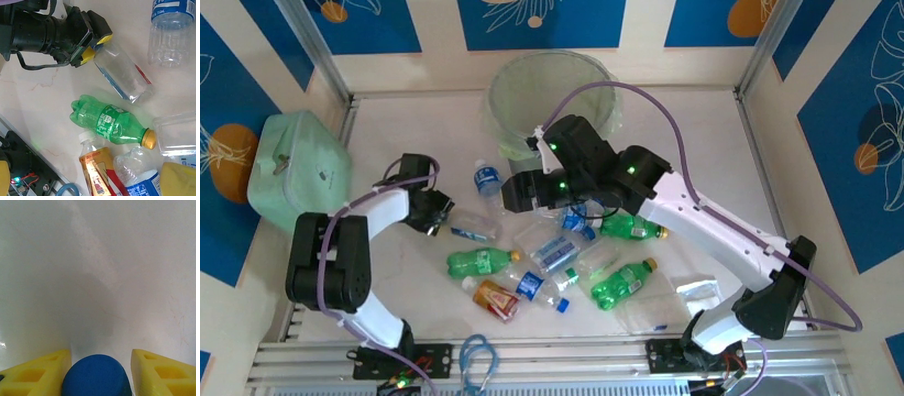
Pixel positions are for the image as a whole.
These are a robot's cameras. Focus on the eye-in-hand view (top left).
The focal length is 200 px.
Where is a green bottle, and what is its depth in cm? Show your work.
Pixel: (108, 123)
Edge pixels: (106, 138), (121, 109)
Span in pixels = sqrt((121 - 106)^2 + (138 - 109)^2) = 33 px
True span: about 5.5 cm
Depth = focal length * true span / span in pixels = 200 * 5.5 / 33 = 33.3 cm
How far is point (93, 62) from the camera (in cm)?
42.6
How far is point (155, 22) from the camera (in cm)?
31.9
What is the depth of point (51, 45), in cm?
30.2
